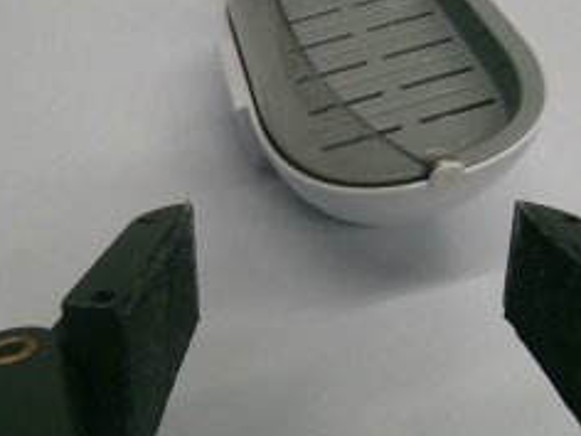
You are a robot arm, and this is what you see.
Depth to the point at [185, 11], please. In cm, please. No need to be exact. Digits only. 25
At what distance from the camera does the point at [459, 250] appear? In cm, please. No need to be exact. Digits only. 19
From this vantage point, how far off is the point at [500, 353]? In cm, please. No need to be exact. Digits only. 16
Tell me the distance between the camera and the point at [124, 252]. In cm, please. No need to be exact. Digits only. 8
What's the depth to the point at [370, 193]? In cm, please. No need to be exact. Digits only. 14
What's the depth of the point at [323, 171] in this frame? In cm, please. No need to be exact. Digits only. 15
